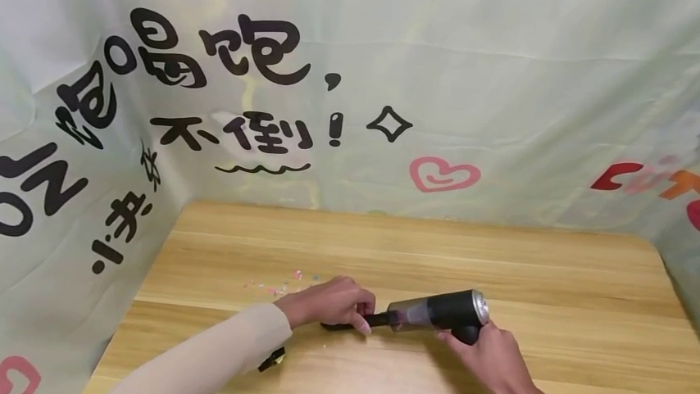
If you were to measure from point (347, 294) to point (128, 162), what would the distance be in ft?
1.324

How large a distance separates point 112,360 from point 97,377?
0.114ft

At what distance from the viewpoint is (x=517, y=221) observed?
0.822 metres

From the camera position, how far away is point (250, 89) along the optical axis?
1.902 ft

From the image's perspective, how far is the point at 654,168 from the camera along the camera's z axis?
653 millimetres

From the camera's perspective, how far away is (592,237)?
2.675 feet

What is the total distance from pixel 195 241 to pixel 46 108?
0.443 metres

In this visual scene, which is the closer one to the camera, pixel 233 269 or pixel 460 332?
pixel 460 332

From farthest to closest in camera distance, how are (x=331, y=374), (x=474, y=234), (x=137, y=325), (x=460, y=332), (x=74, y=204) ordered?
(x=474, y=234)
(x=137, y=325)
(x=331, y=374)
(x=460, y=332)
(x=74, y=204)

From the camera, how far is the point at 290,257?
783 millimetres

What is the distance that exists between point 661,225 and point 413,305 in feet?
1.772

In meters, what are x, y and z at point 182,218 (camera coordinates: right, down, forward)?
(-0.376, 0.054, 0.852)

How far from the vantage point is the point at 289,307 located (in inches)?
21.38

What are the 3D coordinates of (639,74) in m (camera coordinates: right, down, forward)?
(0.364, -0.171, 0.488)

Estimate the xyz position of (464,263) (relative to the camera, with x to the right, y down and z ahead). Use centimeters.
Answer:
(23.0, 14.6, 78.1)

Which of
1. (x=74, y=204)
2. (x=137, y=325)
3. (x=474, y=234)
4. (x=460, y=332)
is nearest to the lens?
(x=74, y=204)

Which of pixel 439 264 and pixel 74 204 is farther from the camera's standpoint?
pixel 439 264

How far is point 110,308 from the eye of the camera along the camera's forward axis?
2.116 feet

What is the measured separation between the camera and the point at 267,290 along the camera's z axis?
0.733 meters

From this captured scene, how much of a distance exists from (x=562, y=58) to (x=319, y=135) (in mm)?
362

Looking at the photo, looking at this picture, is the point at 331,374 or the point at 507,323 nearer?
the point at 331,374

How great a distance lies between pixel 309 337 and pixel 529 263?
0.458m

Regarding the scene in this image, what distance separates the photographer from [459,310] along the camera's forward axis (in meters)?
0.551
